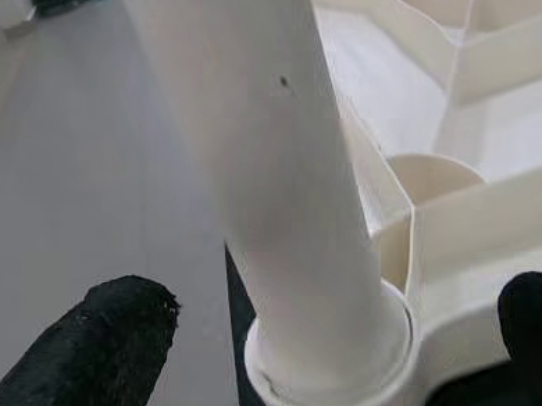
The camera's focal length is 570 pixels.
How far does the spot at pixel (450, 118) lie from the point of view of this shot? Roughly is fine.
Looking through the camera, the spot at pixel (450, 118) is about 10 inches away.
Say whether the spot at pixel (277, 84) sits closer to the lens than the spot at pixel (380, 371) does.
yes
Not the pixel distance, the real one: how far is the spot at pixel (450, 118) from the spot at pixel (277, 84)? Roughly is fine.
Between the spot at pixel (450, 118) and the spot at pixel (277, 84), the distance is 8 inches.
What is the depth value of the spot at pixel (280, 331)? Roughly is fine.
The distance between the lens and the spot at pixel (280, 331) is 5 inches.
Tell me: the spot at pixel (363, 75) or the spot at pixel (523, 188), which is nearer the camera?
For the spot at pixel (363, 75) versus the spot at pixel (523, 188), closer to the camera is the spot at pixel (523, 188).
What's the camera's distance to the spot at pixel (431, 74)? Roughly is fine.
From the lens, the spot at pixel (431, 74) is about 12 inches away.
